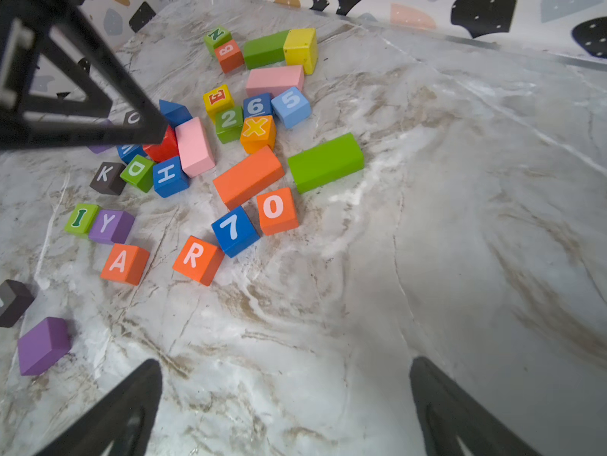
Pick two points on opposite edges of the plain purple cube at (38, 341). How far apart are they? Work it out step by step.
Physical span ≈ 3.4 cm
Edges: (29, 330), (55, 363)
Apparent span = √((55 - 29)² + (363 - 330)²) = 42 px
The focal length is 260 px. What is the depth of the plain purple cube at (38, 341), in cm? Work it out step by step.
Depth = focal length × physical span / apparent span = 260 × 3.4 / 42 = 21.0 cm
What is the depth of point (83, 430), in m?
0.063
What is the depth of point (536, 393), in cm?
13.8
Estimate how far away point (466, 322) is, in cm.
15.8
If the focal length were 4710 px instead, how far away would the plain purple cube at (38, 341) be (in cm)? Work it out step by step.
Depth = focal length × physical span / apparent span = 4710 × 3.4 / 42 = 381.3 cm
